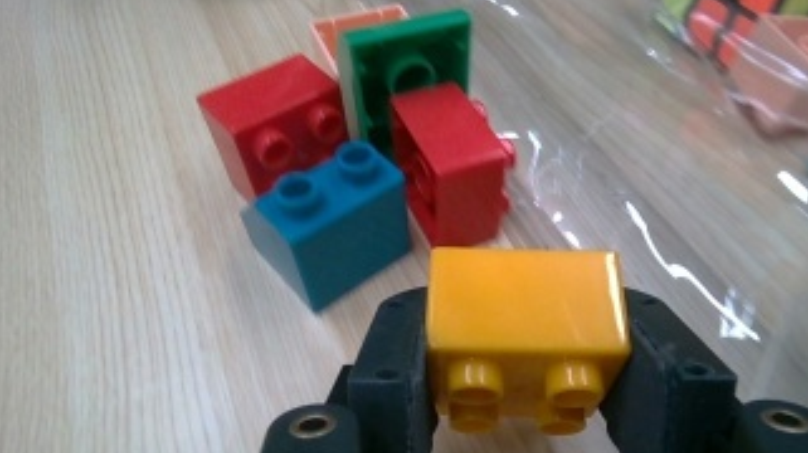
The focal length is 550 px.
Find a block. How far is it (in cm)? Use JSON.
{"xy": [527, 320], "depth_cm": 7.8}
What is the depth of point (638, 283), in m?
0.150
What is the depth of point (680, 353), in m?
0.074
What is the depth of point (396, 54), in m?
0.136
